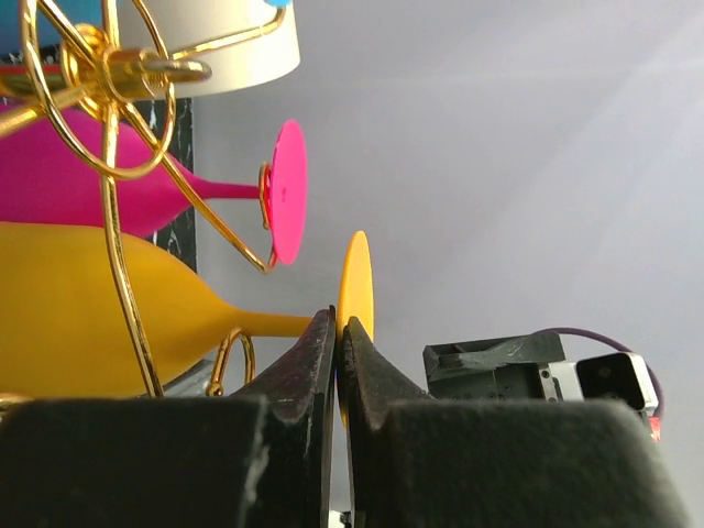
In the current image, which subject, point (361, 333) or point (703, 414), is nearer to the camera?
point (361, 333)

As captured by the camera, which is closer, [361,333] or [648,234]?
[361,333]

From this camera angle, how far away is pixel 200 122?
784mm

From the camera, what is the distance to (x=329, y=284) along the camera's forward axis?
0.763m

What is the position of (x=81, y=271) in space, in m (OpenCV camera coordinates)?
(-0.097, 0.001, 0.158)

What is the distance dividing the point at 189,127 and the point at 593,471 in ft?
2.625

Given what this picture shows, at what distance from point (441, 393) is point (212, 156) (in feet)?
2.083

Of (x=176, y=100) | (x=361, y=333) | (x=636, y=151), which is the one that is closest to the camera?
(x=361, y=333)

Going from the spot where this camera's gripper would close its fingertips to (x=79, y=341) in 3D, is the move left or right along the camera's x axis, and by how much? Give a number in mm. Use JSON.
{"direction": "left", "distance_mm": 92}

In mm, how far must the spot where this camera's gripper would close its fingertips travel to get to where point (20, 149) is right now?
189

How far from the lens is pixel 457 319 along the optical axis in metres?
0.715

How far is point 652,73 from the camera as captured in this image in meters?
0.626

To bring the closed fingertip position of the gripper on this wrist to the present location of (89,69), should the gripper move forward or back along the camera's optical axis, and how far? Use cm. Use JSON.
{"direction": "back", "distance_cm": 3.7}

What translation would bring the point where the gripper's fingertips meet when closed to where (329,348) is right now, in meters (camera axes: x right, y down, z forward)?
(-0.002, 0.002, -0.039)

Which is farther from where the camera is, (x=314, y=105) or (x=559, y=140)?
(x=314, y=105)

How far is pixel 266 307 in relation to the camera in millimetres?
791

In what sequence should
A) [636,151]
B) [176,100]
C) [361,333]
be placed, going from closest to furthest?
[361,333]
[636,151]
[176,100]

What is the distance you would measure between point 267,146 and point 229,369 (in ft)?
1.381

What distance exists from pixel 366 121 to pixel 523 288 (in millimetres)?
375

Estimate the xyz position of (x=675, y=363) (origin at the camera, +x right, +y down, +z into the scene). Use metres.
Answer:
(0.507, 0.147, 0.649)

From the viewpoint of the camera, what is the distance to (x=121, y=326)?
0.156m

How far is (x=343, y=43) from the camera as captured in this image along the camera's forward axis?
0.730m

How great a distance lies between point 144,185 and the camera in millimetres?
224

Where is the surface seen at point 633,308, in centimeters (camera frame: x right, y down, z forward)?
(44.3, 6.4, 65.3)

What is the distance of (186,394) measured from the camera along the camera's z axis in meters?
0.730

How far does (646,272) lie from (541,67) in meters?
0.351

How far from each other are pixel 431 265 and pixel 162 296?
1.947 feet
